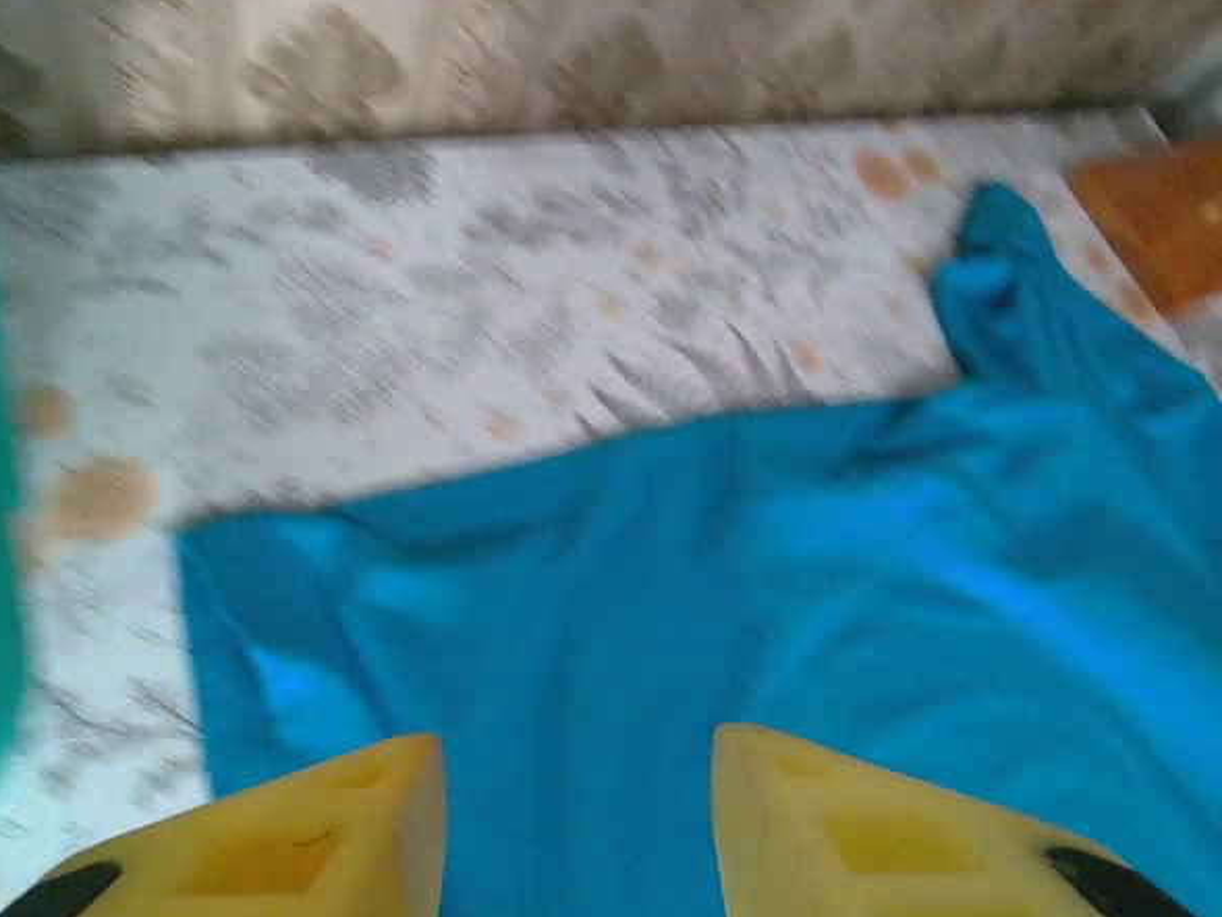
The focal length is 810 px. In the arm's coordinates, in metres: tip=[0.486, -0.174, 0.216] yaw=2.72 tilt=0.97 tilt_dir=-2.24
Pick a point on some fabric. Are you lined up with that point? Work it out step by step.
Fabric: pixel (957, 586)
Going straight down, the gripper lands at: (375, 844)
Offset right in the image: about 0.254 m
Offset up in the image: about 0.110 m
Image right, in the arm's axes = (cos(yaw), sin(yaw)) = (cos(2.72), sin(2.72)) = (-0.912, 0.409)
Image up, in the arm's axes = (-sin(yaw), cos(yaw)) = (-0.409, -0.912)
Move = offset right * image right + offset up * image up = 0.254 * (-0.912, 0.409) + 0.110 * (-0.409, -0.912) = (-0.277, 0.004) m
New position = tip + move = (0.486, -0.174) + (-0.277, 0.004) = (0.209, -0.170) m
Length of the move = sqrt((-0.277)^2 + 0.004^2) = 0.277 m
Lined up (within 0.02 m)? 0.277 >= 0.02, so no
